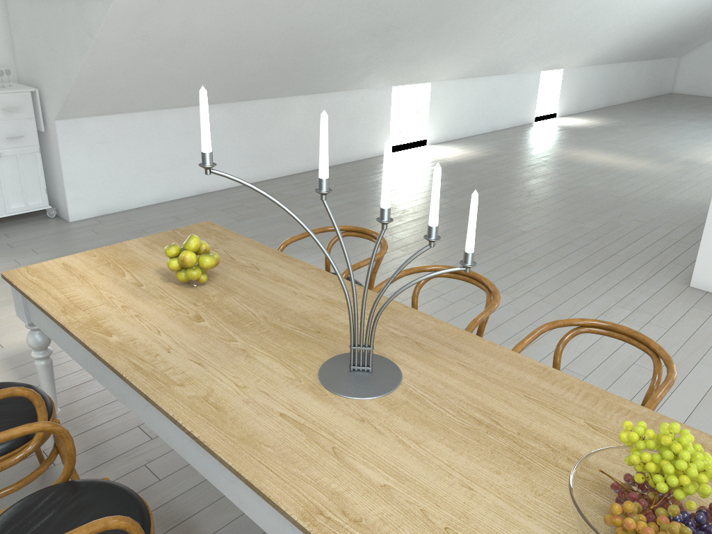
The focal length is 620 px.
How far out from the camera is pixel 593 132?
413 inches

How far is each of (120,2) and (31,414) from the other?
2936mm

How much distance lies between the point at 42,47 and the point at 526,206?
15.4 feet

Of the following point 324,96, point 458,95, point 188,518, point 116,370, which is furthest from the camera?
point 458,95

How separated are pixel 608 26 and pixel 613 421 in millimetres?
9816

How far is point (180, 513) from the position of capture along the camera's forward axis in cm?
243

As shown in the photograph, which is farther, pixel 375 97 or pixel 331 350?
pixel 375 97

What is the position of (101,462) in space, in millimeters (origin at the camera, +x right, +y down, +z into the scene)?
(-1109, 929, 2682)

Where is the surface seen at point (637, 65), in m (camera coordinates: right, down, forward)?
(6.44, -4.19, 14.07)

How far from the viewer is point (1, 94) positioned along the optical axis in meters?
5.04

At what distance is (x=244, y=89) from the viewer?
6255 mm

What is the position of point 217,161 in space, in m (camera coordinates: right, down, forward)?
(-1.46, -0.92, 6.51)

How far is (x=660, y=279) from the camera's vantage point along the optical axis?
4708 mm

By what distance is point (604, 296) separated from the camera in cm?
440

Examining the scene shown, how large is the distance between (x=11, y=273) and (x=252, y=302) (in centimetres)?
106

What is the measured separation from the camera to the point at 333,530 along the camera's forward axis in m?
1.36

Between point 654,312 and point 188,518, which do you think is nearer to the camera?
point 188,518

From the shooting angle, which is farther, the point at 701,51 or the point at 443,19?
the point at 701,51

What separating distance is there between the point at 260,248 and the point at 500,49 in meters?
6.90

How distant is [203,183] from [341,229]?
134 inches

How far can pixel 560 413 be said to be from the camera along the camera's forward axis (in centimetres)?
178

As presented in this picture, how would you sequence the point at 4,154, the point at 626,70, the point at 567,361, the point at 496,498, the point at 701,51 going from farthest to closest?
1. the point at 701,51
2. the point at 626,70
3. the point at 4,154
4. the point at 567,361
5. the point at 496,498

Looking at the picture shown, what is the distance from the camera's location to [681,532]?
1.13m
